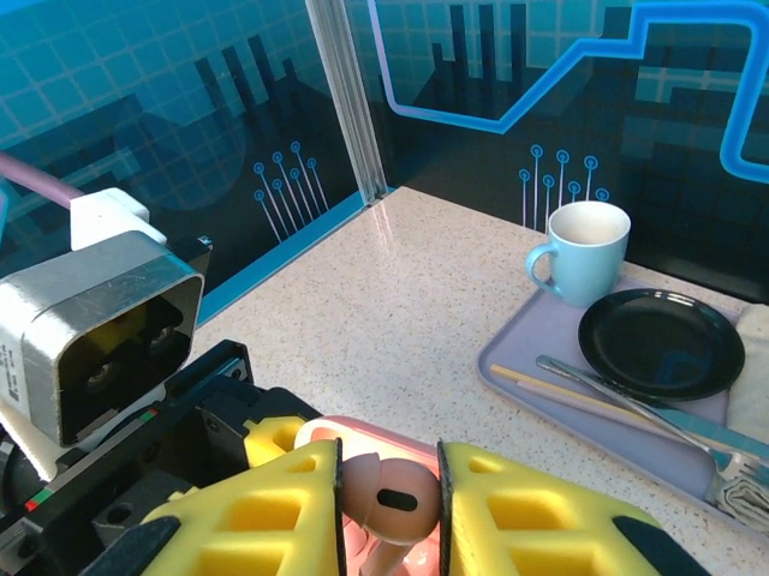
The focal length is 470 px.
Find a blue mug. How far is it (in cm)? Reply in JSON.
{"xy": [589, 231], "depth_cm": 53.5}
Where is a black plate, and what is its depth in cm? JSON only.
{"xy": [661, 342], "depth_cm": 48.7}
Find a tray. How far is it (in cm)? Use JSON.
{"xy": [671, 462], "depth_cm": 40.6}
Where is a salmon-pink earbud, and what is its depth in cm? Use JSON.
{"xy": [391, 497], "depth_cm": 8.4}
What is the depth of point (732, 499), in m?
0.346
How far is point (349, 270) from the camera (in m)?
0.708
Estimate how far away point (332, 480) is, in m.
0.073
